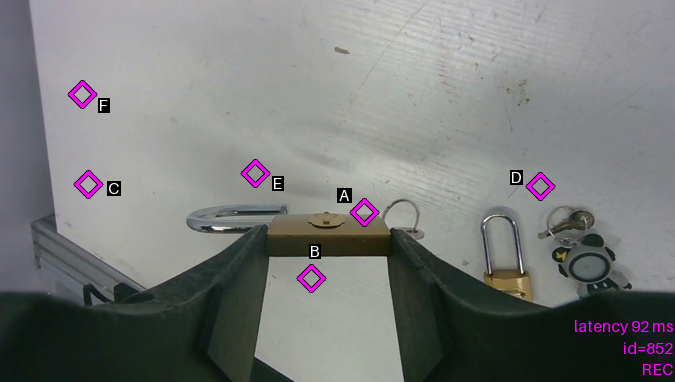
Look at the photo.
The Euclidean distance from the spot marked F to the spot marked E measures 10 inches.
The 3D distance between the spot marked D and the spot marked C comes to 20 inches.
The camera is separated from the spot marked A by 11 inches.
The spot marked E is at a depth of 13 inches.
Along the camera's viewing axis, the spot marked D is 9 inches out.
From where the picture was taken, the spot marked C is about 17 inches away.
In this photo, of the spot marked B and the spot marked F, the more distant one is the spot marked F.
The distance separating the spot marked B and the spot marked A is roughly 4 inches.
